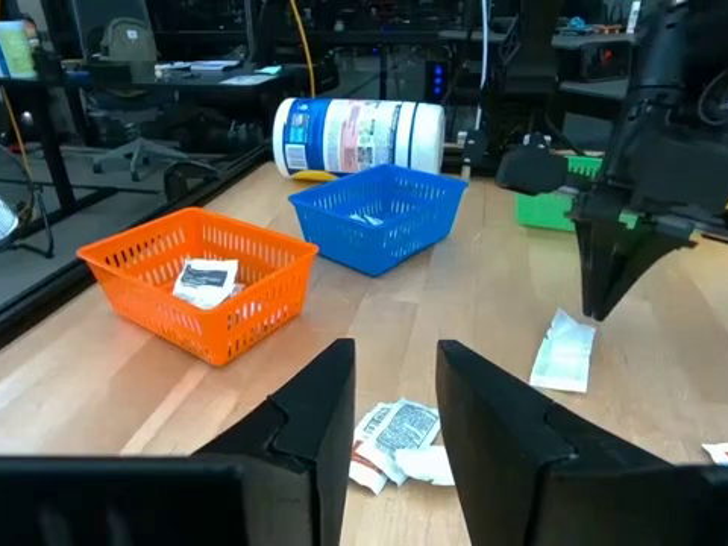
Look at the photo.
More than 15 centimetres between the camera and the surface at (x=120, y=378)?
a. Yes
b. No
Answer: a
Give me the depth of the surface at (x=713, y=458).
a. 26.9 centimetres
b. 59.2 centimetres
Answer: a
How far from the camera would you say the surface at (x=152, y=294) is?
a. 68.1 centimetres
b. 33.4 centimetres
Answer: b
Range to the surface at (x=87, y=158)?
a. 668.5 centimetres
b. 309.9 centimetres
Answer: b
